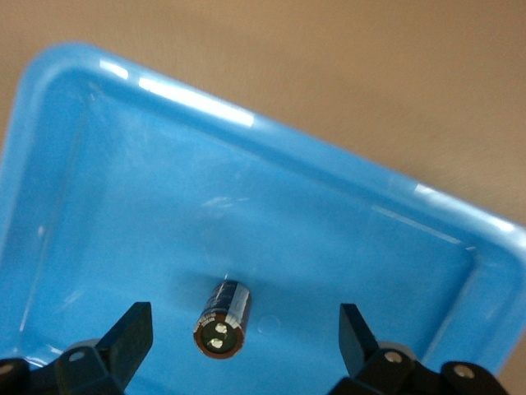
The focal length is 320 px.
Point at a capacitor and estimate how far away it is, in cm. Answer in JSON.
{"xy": [221, 318], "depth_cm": 18.5}
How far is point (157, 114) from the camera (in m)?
0.21
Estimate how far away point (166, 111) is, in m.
0.20
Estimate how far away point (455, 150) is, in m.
0.21
